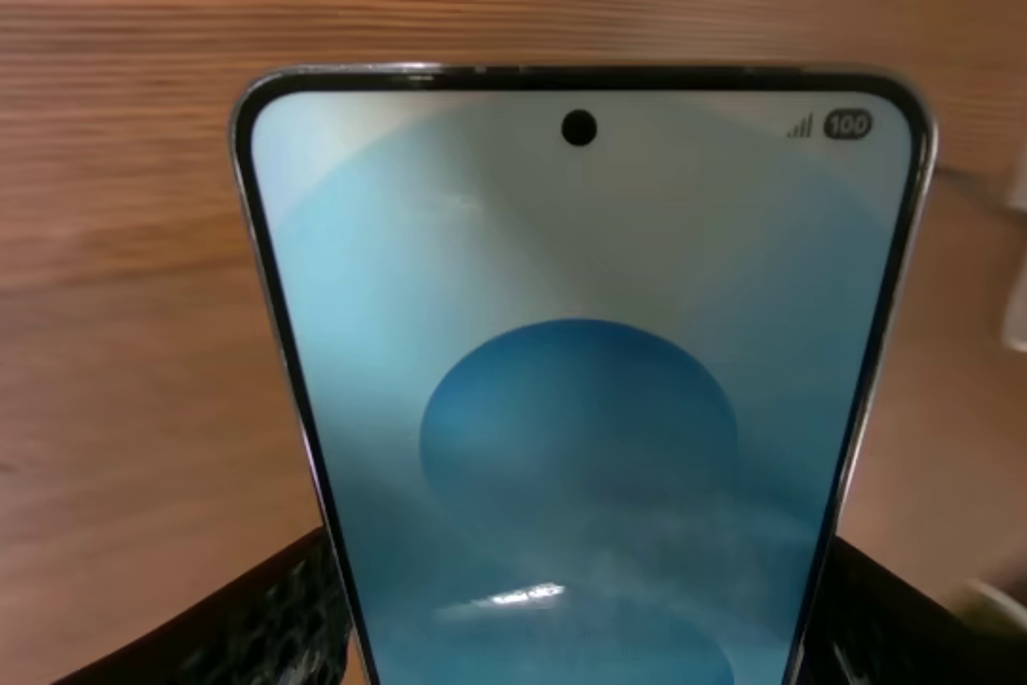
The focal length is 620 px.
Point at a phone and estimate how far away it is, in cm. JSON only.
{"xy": [584, 250], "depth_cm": 6.7}
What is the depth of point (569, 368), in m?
0.074
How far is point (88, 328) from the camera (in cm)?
16.5
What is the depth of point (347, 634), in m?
0.095
